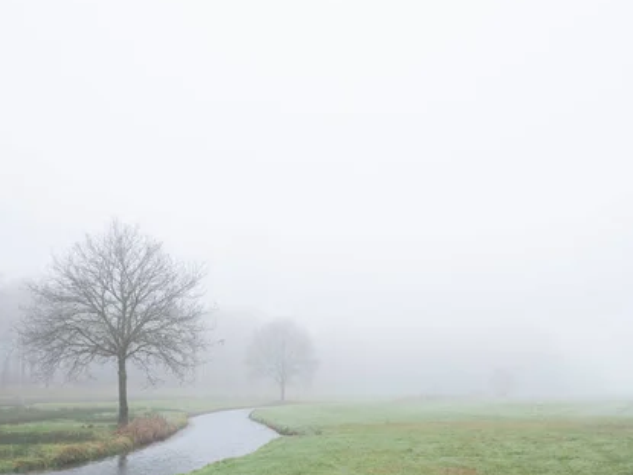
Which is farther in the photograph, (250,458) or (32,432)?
(32,432)

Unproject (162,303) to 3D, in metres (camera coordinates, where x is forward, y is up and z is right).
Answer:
(49.95, -6.03, -13.95)

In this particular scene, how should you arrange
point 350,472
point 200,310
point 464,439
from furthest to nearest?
1. point 200,310
2. point 464,439
3. point 350,472

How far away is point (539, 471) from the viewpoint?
983 inches

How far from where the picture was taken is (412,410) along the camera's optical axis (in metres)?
74.2

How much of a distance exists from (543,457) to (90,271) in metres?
38.3

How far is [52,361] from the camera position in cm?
4596

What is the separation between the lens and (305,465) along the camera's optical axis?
27.9 m

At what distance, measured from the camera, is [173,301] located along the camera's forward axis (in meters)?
50.8

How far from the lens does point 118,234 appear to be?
50.5m

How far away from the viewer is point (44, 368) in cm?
5063

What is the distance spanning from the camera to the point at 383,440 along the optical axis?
1460 inches

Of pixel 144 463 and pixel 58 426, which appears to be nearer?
pixel 144 463

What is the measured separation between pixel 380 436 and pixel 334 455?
1015cm

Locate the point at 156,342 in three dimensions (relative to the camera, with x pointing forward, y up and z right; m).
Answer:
(48.52, -9.37, -14.14)

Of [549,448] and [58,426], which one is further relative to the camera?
[58,426]

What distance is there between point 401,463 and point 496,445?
8.90 m

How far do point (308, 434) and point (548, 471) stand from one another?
23789 mm

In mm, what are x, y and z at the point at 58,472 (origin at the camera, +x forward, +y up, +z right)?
(30588, -13261, -14508)

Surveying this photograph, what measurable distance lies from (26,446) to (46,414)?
86.0ft

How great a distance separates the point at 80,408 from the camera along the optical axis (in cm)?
6934

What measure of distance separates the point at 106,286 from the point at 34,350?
870cm

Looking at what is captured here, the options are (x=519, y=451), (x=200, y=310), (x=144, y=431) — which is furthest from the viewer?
(x=200, y=310)
